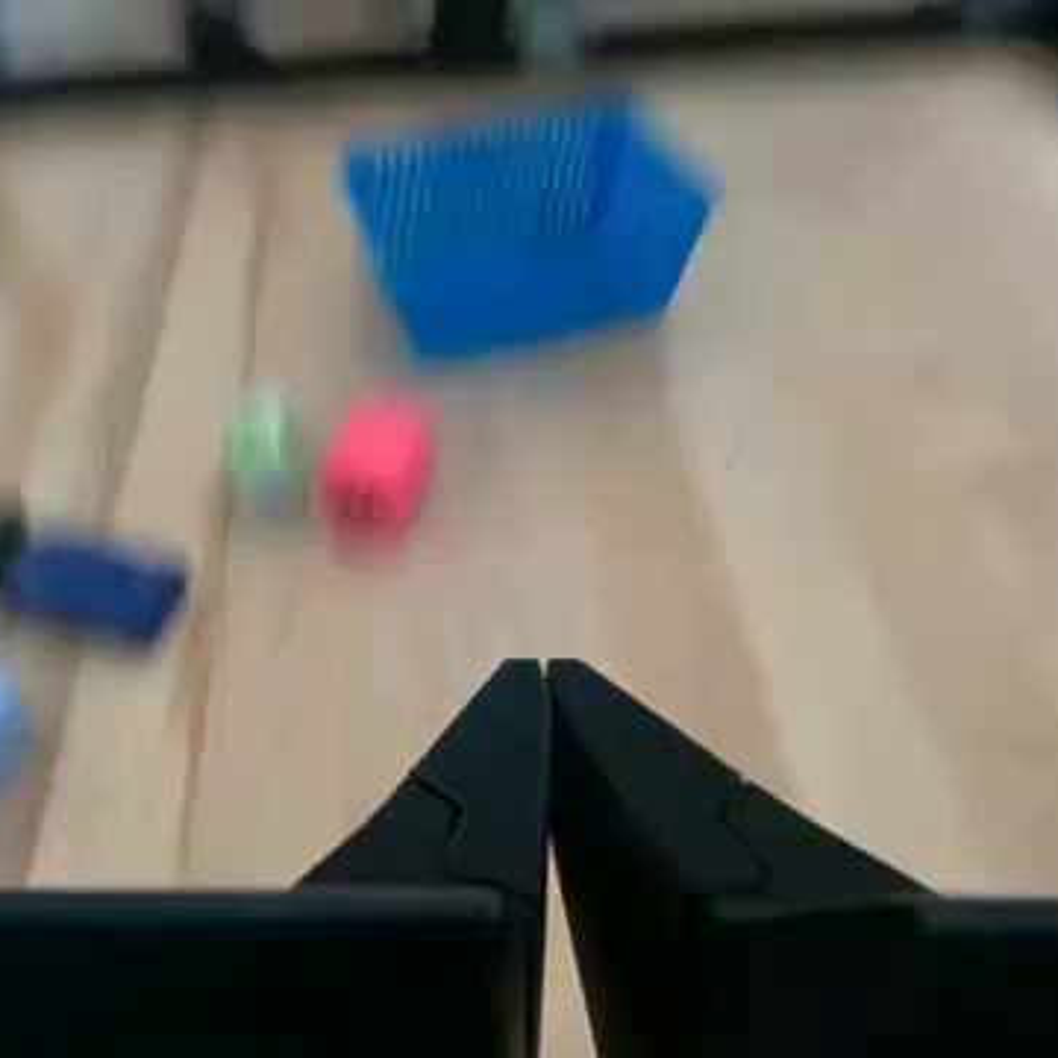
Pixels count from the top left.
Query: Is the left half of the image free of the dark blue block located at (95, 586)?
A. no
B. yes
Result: A.
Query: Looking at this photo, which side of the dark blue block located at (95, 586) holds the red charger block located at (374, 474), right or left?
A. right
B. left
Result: A.
